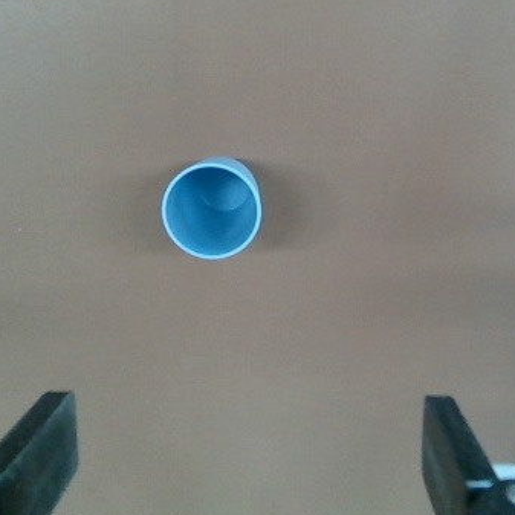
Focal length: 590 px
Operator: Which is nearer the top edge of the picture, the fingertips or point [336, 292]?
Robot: point [336, 292]
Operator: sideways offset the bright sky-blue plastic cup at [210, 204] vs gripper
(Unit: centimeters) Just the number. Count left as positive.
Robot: 6.6
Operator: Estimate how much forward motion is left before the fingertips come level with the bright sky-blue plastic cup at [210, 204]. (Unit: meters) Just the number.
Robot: 0.407
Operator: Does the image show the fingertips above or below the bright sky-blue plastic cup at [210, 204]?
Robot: below
